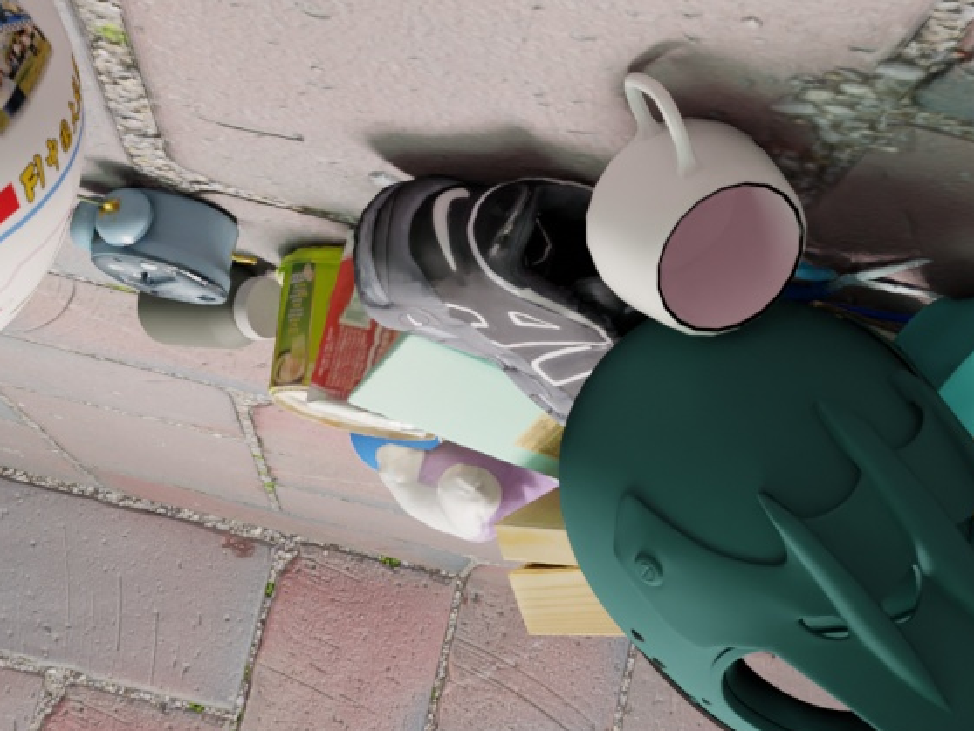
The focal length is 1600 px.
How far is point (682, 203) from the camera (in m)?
0.656
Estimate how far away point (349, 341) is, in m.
1.020
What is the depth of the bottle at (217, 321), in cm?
113.5
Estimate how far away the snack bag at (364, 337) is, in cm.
97.7
